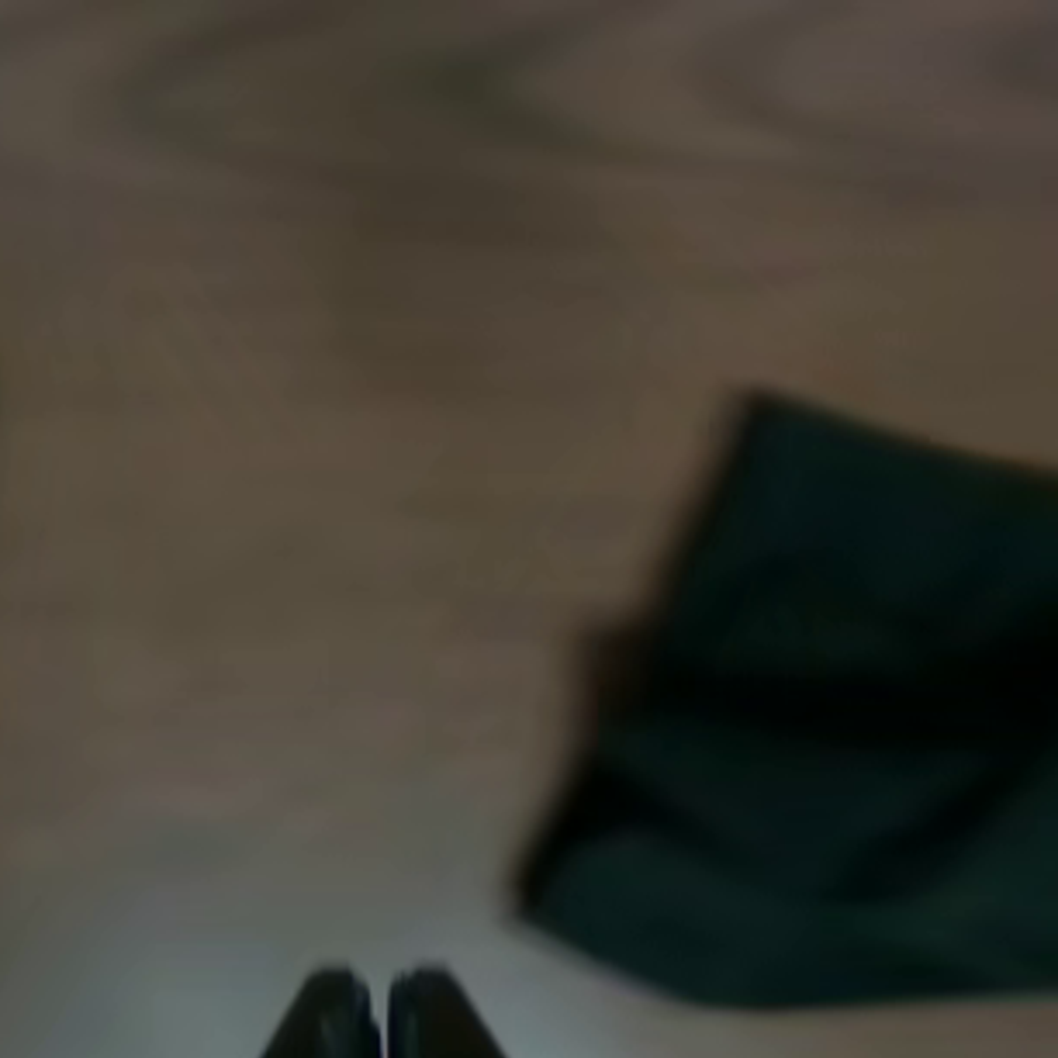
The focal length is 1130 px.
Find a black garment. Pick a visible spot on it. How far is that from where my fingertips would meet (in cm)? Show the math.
Where the fingertips would meet: pixel (374, 1021), depth: about 9.5 cm
Black garment: pixel (1042, 738), depth: about 37.7 cm
Forward = object depth - fingertip depth = 37.7 - 9.5 = 28.2 cm
Right of the fingertips: about 22.2 cm
Down from the fingertips: about 0.5 cm
Straight-line distance = sqrt(forward^2 + right^2 + down^2) = sqrt(28.2^2 + 22.2^2 + 0.5^2) = 35.9 cm
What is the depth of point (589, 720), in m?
0.378
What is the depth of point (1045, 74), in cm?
39.8
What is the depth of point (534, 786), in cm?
37.6
